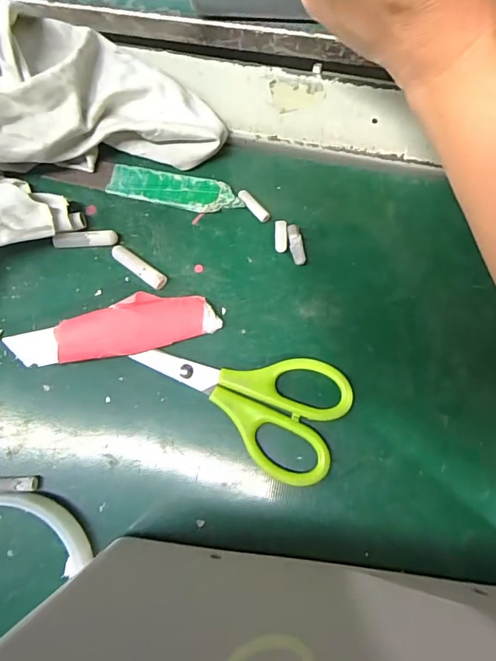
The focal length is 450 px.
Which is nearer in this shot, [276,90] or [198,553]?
[198,553]

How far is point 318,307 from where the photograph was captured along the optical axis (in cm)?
23.5

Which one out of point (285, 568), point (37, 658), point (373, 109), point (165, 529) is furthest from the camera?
point (373, 109)

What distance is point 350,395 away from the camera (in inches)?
8.64

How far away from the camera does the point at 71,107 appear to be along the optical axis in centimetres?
22.8

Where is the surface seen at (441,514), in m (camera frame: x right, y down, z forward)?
(0.089, 0.084, 0.213)

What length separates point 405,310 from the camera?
0.230 meters

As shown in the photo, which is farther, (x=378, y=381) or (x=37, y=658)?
(x=378, y=381)

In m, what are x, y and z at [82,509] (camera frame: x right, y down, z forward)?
(-0.080, 0.086, 0.224)

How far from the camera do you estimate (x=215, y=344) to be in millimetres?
232

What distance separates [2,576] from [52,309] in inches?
5.11

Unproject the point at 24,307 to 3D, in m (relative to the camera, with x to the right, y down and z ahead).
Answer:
(-0.121, -0.013, 0.244)

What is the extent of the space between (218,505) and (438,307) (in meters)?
0.147

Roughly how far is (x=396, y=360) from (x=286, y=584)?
111mm

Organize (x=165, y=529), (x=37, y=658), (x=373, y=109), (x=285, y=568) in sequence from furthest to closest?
(x=373, y=109) → (x=165, y=529) → (x=285, y=568) → (x=37, y=658)

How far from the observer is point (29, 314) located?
0.243 metres

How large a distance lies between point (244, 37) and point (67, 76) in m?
0.130

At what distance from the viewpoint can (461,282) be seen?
0.769ft

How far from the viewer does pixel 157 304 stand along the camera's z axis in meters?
0.226

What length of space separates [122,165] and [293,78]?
0.110 m

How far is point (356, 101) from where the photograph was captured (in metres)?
0.248

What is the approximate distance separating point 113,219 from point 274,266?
9.4 cm

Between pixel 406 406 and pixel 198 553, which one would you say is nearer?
pixel 198 553
